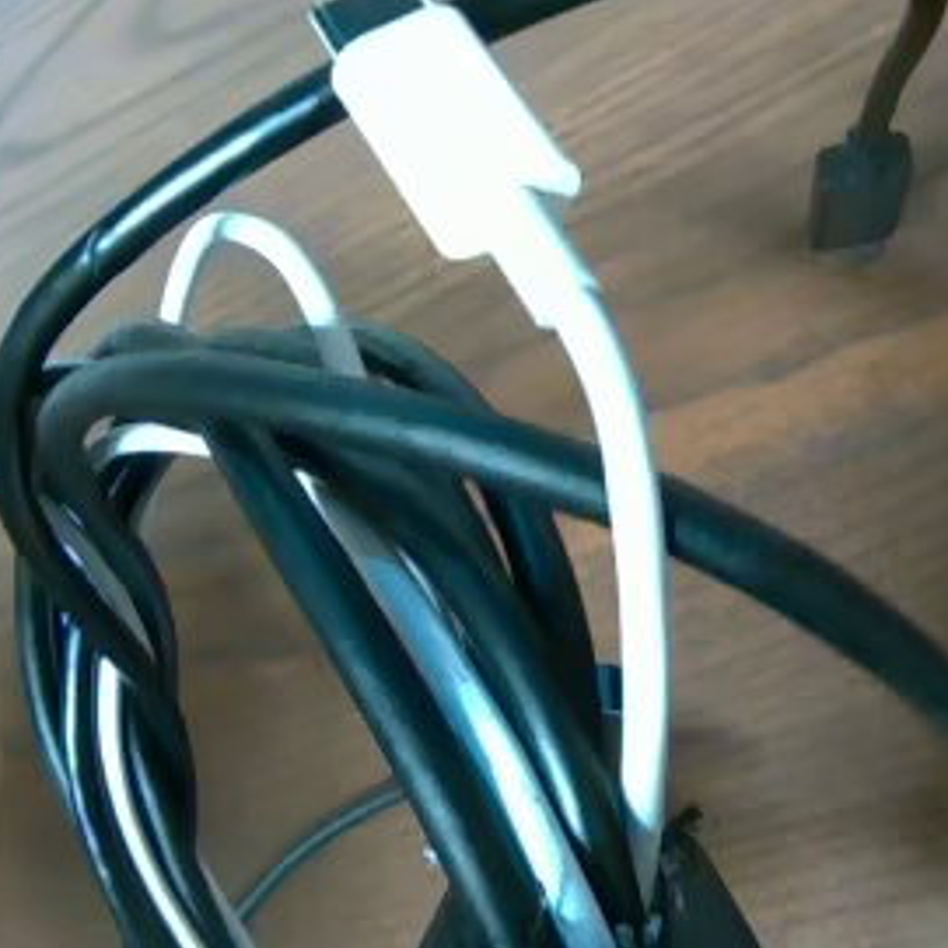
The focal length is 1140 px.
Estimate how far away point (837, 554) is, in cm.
20.1
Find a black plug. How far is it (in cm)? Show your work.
Position in the image: (862, 173)
Endpoints: (813, 192), (904, 192)
Size in the image = 904 − 813 = 91 px
Physical size ≈ 1.7 cm
Distance from the camera = focal length × physical size / size in the image = 1140 × 1.7 / 91 = 21.3 cm
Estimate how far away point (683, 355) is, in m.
0.231
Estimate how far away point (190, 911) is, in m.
0.143
